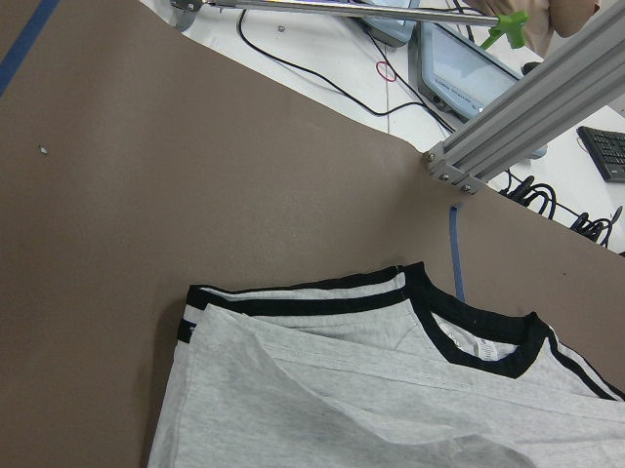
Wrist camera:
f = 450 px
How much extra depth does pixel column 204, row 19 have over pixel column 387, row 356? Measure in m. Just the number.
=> 0.222
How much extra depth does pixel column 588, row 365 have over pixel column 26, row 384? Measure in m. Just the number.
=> 0.254
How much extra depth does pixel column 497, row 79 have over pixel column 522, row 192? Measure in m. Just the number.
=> 0.227
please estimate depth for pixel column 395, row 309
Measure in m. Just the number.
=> 0.379
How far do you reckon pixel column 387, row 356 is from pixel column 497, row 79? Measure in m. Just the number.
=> 0.728
